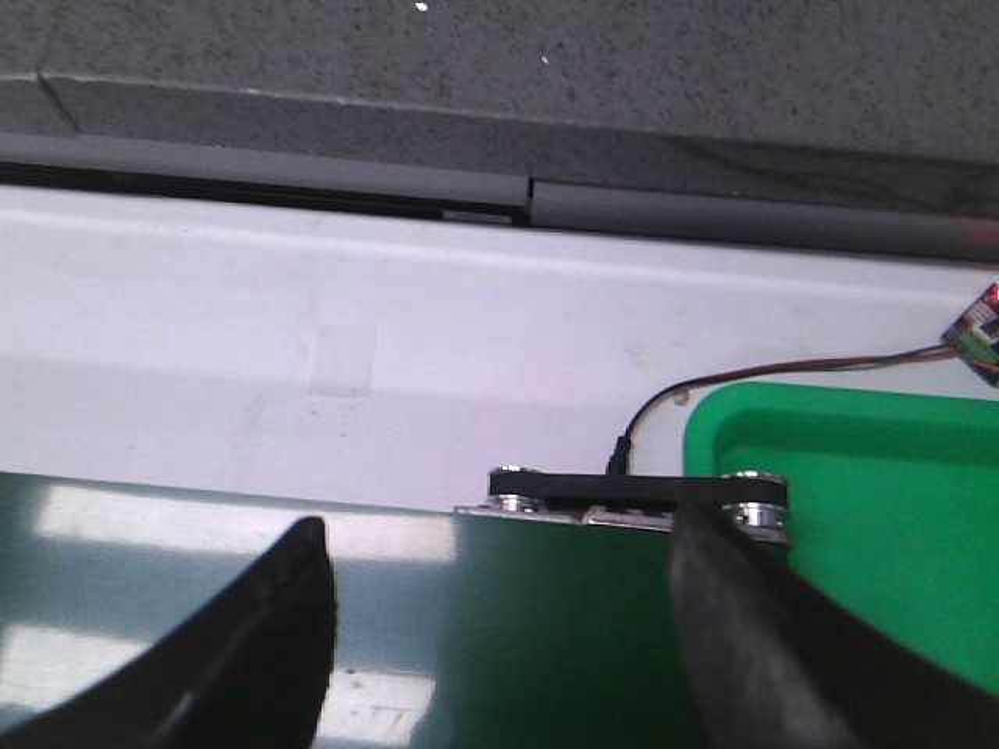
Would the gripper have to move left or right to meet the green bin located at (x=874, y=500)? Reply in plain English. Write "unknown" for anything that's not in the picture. In this image, the green bin located at (x=874, y=500) sits on the gripper's right.
